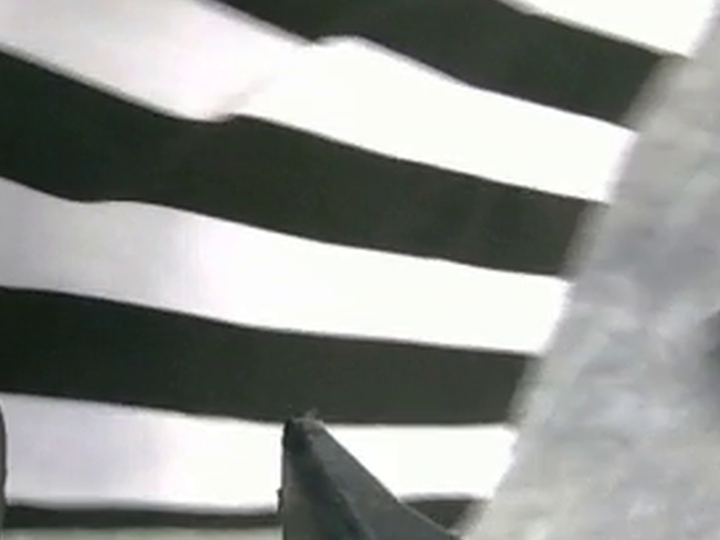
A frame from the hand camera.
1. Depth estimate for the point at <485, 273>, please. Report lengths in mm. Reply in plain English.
The depth of the point at <485, 273> is 241 mm.
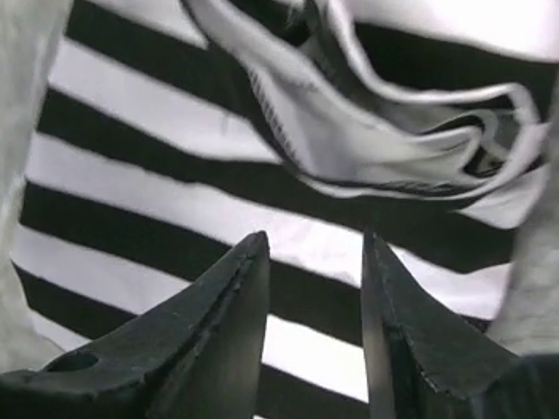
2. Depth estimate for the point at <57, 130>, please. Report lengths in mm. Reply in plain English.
The depth of the point at <57, 130> is 262 mm.
